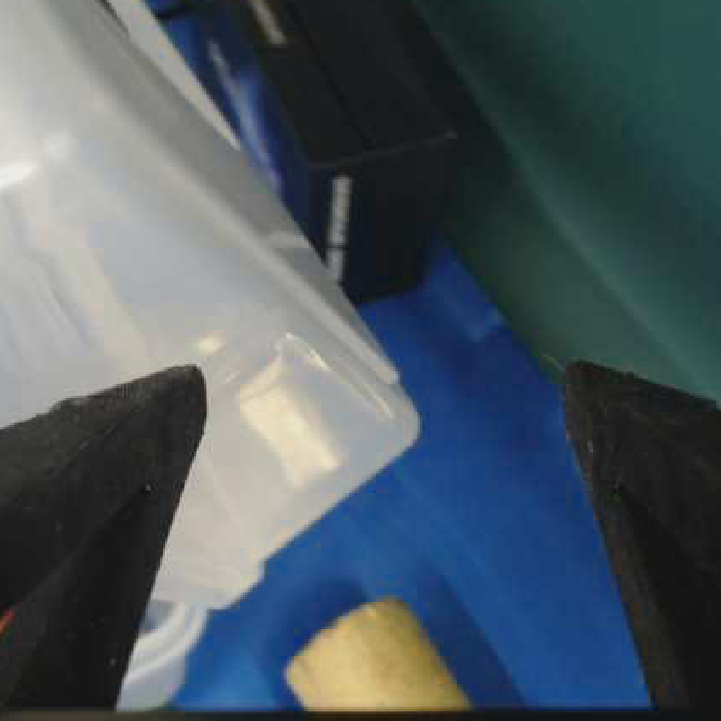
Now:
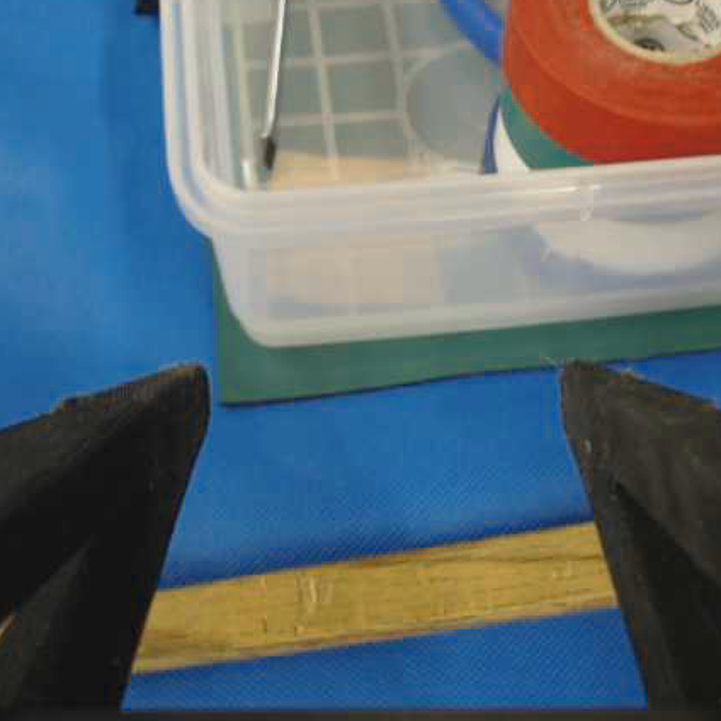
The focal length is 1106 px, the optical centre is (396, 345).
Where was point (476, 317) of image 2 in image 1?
out of view
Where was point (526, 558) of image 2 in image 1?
out of view
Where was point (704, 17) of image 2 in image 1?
hidden
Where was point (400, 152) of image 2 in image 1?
out of view
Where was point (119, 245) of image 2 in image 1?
out of view
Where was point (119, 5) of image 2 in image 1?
out of view
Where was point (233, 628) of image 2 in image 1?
out of view
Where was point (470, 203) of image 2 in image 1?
out of view
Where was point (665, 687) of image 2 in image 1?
on the gripper
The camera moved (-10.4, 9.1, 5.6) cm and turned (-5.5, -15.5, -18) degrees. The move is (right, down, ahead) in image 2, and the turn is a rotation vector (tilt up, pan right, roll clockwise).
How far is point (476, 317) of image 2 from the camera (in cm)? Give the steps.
In image 1: out of view, so can't triangulate
Depth by eye: about 30.1 cm
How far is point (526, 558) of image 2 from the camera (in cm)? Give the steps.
In image 1: out of view, so can't triangulate
Depth by eye: about 26.6 cm
